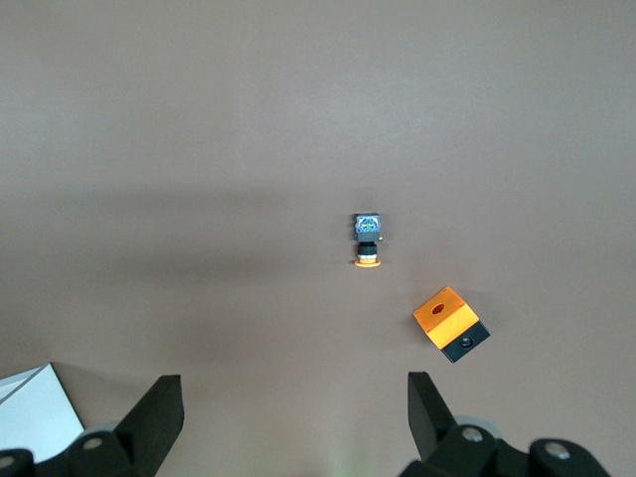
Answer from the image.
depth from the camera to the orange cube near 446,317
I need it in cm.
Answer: 54.5 cm
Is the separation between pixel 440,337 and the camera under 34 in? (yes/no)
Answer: Yes
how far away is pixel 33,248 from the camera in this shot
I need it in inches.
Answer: 22.4 in
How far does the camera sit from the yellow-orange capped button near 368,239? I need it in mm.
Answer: 557 mm
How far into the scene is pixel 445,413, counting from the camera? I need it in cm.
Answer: 11.6 cm
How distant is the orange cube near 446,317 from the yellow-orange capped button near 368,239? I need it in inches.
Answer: 6.2 in
